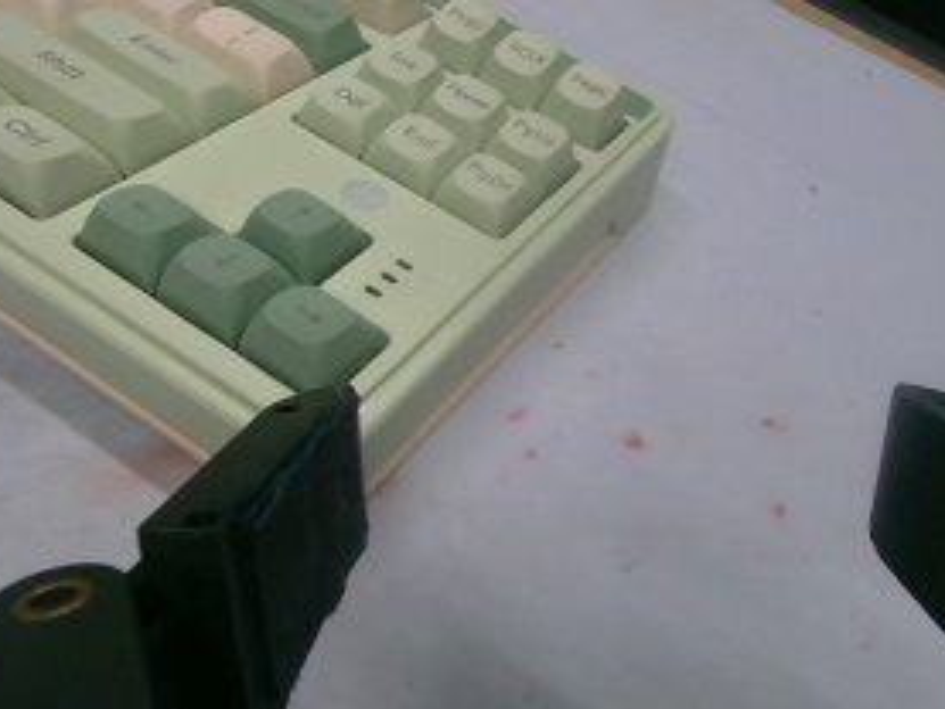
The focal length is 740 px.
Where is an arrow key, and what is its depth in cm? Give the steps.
Location: (237, 264)
Opposite edges: (182, 252), (259, 309)
Apparent span = sqrt((259 - 182)^2 + (309 - 252)^2) = 96 px
Actual span ≈ 1.7 cm
Distance = focal length * actual span / apparent span = 740 * 1.7 / 96 = 13.1 cm
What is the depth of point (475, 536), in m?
0.145
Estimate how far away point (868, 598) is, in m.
0.163
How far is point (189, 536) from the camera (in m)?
0.064
